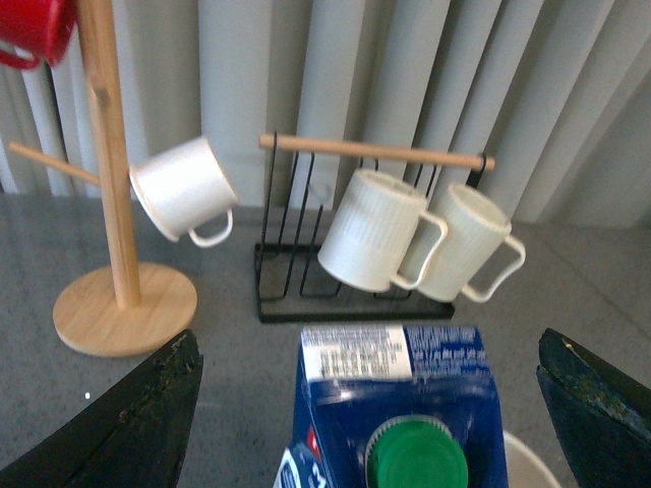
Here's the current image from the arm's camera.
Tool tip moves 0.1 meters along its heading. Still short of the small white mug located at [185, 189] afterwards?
Yes.
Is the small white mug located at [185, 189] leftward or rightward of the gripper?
Left.
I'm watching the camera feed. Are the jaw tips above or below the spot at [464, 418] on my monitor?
Above.
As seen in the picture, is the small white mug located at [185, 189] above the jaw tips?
Yes.
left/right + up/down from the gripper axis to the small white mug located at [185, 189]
Left by 0.121 meters, down by 0.051 meters.
